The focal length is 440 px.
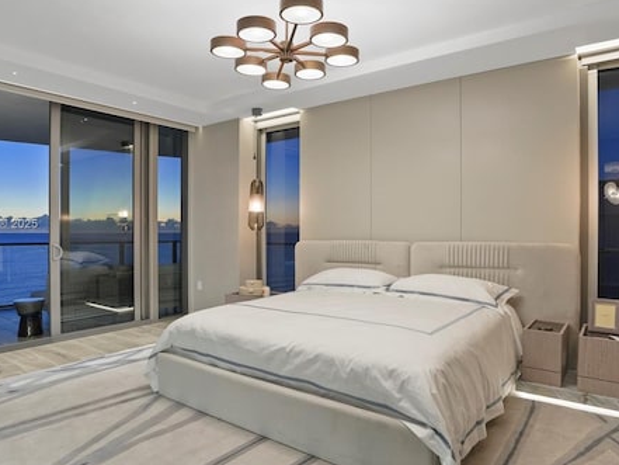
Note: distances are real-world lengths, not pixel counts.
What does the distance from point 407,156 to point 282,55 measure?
194 centimetres

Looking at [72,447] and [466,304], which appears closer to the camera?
[72,447]

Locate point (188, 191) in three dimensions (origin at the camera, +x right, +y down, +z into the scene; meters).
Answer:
(-1.72, -0.58, 6.25)

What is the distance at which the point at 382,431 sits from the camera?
2080mm

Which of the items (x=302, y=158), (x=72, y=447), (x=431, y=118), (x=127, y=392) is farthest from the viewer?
(x=302, y=158)

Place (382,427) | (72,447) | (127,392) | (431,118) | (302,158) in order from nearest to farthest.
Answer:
(382,427) → (72,447) → (127,392) → (431,118) → (302,158)

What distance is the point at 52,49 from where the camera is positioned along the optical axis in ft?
12.7

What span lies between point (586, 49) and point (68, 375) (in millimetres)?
5009

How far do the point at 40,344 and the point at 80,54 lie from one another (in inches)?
118

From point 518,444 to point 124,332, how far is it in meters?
4.36

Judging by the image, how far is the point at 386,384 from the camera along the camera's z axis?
2081mm

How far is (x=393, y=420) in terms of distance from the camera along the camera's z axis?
6.76 ft

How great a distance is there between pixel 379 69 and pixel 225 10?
153cm

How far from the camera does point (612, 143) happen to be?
3.65 meters

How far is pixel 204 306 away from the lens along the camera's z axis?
20.0ft

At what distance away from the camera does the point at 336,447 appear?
224 cm

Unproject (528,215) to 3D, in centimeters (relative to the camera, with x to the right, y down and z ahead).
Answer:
(191, -15, 385)

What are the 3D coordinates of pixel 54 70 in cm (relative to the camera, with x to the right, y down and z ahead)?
(-241, -153, 411)

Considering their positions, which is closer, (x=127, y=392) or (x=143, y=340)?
(x=127, y=392)

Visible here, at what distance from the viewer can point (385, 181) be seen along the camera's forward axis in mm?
4643

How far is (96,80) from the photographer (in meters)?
4.47

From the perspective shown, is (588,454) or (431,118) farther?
(431,118)

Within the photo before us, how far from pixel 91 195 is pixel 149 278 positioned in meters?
1.27
